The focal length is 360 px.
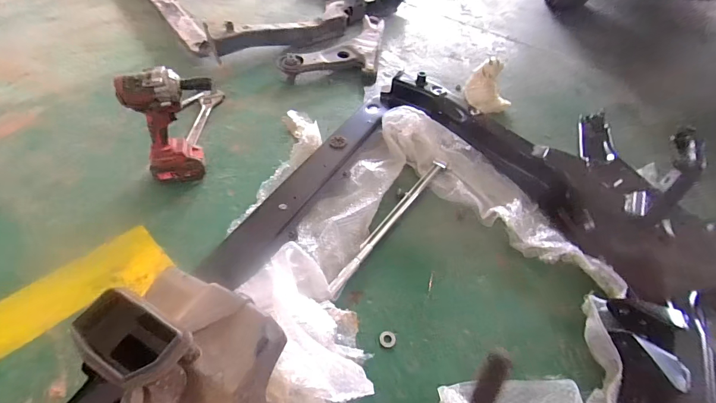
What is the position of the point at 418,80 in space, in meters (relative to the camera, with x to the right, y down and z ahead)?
(0.170, -0.338, 0.995)

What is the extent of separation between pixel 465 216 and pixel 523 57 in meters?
0.876

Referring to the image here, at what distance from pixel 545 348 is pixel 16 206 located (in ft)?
3.751

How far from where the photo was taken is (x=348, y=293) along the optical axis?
0.718 metres

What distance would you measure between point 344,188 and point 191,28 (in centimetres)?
95.5

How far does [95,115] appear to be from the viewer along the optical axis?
39.55 inches

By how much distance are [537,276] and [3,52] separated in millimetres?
1764

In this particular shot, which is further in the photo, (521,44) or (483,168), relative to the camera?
(521,44)

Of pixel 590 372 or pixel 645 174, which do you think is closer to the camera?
pixel 590 372

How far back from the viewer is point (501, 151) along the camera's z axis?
3.153 ft

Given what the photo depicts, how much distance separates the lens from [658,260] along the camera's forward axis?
68.7 cm

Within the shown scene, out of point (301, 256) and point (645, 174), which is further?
point (645, 174)

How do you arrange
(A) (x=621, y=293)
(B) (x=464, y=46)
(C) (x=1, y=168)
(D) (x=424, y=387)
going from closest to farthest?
1. (D) (x=424, y=387)
2. (A) (x=621, y=293)
3. (C) (x=1, y=168)
4. (B) (x=464, y=46)

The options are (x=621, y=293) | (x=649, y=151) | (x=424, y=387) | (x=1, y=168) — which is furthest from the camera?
(x=649, y=151)

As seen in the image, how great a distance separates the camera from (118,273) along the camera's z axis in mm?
701

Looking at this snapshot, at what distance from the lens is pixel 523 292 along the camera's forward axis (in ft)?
2.340

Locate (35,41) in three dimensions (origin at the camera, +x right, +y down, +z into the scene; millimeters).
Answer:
(-1139, -567, 1260)

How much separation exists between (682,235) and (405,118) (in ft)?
2.320

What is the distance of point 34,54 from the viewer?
121.1 centimetres

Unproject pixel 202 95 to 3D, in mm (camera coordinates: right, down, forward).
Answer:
(-477, -326, 1094)

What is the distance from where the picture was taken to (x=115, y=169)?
0.892m

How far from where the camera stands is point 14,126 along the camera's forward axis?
95.4cm

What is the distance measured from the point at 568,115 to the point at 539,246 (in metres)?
0.548
